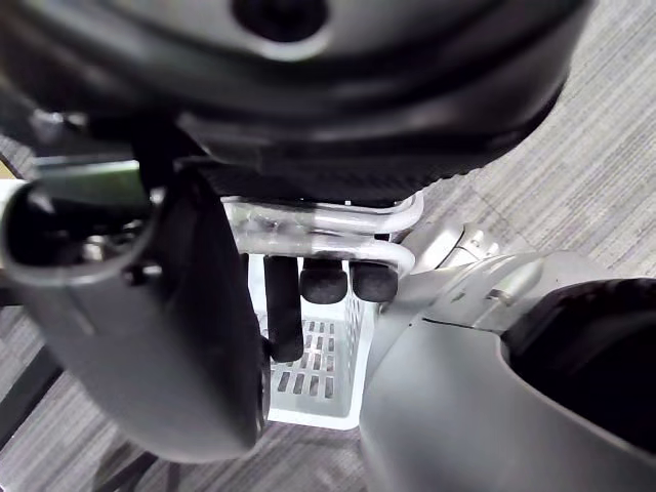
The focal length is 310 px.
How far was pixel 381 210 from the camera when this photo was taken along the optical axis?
0.09m

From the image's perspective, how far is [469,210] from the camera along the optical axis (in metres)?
0.61

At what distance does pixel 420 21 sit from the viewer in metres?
0.04

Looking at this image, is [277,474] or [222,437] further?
[277,474]

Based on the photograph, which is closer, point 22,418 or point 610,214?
point 610,214

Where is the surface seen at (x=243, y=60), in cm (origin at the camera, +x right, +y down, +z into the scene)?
(-1.2, -2.6, 4.2)

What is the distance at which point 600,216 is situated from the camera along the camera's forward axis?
1.889 feet

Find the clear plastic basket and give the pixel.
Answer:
[319,385]

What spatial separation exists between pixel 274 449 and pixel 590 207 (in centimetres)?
83.4

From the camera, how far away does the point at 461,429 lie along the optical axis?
0.11 m

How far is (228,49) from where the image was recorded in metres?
0.04

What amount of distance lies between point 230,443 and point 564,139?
729 millimetres

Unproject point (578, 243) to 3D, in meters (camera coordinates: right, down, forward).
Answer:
(0.463, -0.013, 0.584)

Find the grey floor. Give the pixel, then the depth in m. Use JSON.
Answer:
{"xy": [573, 155], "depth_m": 0.578}

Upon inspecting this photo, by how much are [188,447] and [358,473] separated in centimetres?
76.8

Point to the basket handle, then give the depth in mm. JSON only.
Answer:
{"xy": [328, 220], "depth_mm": 93}

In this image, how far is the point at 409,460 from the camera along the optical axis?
0.12 m

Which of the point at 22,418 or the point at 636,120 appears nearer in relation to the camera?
the point at 636,120

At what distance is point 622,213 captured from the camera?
0.57 metres

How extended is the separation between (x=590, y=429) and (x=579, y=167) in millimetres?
665
